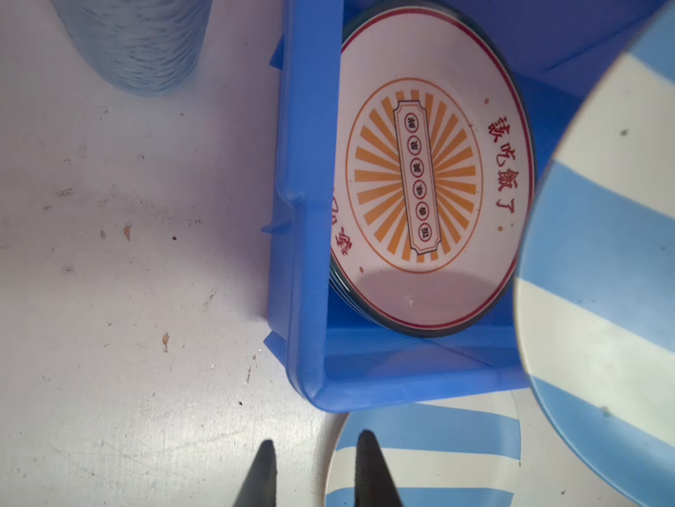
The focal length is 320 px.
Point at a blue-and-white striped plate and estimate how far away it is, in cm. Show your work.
Position in the image: (634, 283)
Edges: (632, 46), (632, 499)
Size in pixels = 499 − 46 = 453 px
Actual size ≈ 15.0 cm
Distance from the camera = focal length × actual size / size in pixels = 320 × 15.0 / 453 = 10.6 cm
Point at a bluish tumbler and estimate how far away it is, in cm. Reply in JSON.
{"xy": [137, 40], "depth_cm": 13.2}
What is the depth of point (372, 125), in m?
0.206
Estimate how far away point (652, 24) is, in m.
0.088
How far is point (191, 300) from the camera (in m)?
0.197
